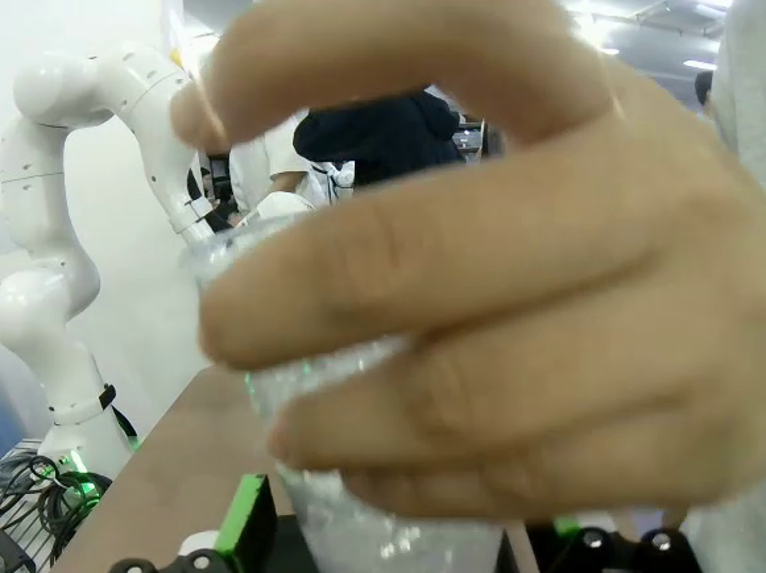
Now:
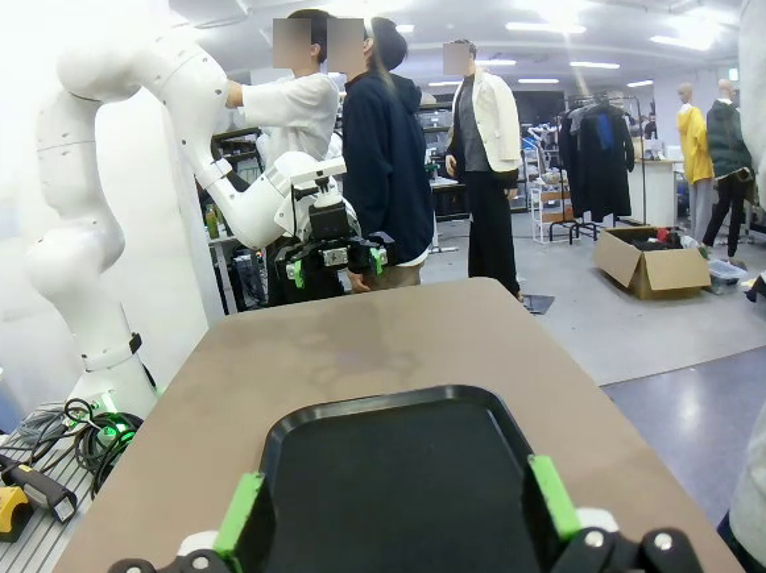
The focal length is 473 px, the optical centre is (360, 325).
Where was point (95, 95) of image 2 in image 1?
[59, 121]
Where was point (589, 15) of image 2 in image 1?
[623, 37]
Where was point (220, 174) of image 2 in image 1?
[196, 217]
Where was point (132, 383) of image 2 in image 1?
[102, 440]
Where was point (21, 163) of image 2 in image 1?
hidden
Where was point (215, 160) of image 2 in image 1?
[192, 198]
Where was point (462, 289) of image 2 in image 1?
hidden
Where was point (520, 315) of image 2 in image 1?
hidden
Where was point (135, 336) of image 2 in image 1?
[107, 388]
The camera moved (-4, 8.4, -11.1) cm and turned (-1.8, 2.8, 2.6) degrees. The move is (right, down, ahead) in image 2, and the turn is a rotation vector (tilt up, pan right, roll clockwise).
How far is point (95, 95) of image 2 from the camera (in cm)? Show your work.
In image 1: (59, 121)
Lens distortion: too large to triangulate
Estimated depth: about 59.9 cm
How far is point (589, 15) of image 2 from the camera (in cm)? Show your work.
In image 1: (623, 37)
Lens distortion: too large to triangulate
Estimated depth: about 393.0 cm
